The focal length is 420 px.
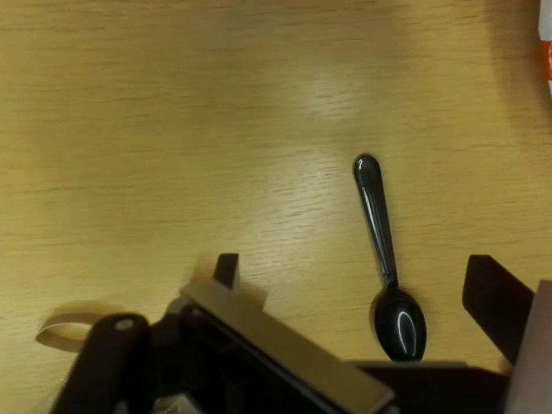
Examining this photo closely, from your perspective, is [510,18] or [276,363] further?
[510,18]

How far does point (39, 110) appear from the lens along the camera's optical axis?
246mm

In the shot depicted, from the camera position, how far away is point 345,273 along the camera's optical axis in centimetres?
29.3

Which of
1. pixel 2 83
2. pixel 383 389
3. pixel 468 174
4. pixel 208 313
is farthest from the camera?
pixel 468 174

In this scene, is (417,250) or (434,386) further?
(417,250)

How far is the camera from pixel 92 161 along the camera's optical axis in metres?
0.257

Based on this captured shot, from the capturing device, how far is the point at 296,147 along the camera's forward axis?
261mm

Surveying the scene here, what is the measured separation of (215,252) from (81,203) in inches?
3.52

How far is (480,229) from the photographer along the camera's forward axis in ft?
0.944

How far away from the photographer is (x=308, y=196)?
272 mm

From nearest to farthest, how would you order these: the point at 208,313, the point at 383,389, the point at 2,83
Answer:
the point at 383,389, the point at 208,313, the point at 2,83

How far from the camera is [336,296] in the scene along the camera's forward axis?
0.299 meters

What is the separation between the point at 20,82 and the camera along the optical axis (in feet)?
0.789

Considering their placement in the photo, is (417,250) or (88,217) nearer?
(88,217)

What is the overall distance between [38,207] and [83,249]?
0.038 metres

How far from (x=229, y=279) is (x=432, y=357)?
247 mm

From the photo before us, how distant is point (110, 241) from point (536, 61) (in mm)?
286

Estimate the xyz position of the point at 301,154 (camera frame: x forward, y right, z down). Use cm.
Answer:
(26.3, 1.6, -3.3)

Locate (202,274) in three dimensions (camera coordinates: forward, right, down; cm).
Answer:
(28.7, -5.0, 4.6)

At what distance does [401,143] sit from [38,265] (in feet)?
0.815

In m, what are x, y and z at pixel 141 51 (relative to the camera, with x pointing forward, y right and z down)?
(0.238, -0.076, -0.088)

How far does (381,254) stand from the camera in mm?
280

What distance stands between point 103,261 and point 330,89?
183 mm
